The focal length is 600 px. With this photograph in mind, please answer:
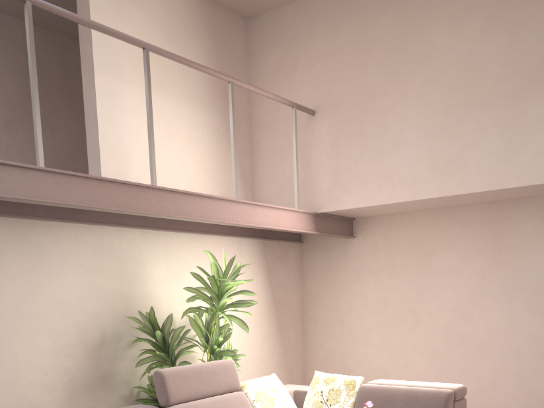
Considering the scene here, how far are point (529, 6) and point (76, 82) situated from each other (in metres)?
4.62

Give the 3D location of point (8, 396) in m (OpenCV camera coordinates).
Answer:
(-1.85, 1.32, 4.08)

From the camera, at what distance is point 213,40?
6.45m

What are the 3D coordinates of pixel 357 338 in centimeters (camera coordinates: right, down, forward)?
(94, 144, 643)

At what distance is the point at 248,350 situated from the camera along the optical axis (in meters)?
6.10

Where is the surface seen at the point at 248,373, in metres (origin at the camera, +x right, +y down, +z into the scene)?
(-0.25, 1.73, 6.06)

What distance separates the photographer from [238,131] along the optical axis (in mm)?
6571

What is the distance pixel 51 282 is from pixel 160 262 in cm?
107

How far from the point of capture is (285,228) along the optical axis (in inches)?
221

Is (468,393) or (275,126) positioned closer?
(468,393)

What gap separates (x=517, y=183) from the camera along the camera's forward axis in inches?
195

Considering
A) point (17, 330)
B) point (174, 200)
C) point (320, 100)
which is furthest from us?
point (320, 100)

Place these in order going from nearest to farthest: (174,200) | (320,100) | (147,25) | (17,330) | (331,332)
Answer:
(17,330), (174,200), (147,25), (320,100), (331,332)

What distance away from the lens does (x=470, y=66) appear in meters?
5.32

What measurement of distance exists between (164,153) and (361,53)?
201cm

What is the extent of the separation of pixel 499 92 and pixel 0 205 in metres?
3.87

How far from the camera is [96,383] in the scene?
4641 mm

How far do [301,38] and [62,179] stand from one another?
3289 millimetres

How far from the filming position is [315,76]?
629 centimetres

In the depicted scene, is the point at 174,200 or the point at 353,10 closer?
the point at 174,200

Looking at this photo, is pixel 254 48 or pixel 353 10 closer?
pixel 353 10

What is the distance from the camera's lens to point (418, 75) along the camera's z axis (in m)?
5.61

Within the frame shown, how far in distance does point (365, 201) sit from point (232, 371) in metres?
2.16
